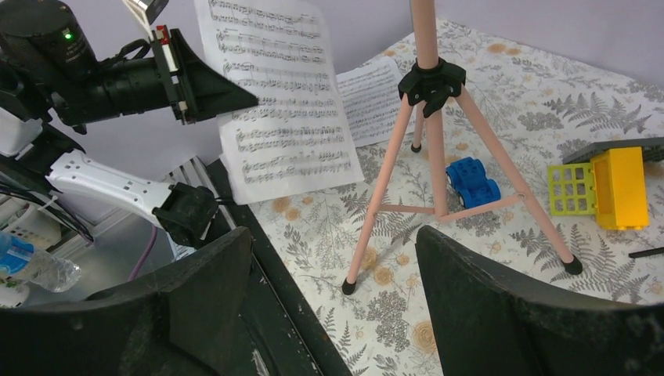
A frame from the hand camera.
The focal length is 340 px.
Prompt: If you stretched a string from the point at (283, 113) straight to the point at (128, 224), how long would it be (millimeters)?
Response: Close to 531 millimeters.

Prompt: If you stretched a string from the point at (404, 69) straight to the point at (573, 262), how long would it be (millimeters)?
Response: Close to 575 millimeters.

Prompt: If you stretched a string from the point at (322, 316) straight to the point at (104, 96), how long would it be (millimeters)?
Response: Close to 390 millimeters.

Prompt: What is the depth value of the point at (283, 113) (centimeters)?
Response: 45.1 centimeters, roughly.

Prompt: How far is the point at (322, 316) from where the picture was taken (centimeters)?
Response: About 50.0 centimeters.

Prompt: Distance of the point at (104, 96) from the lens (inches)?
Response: Somewhere near 14.0 inches.

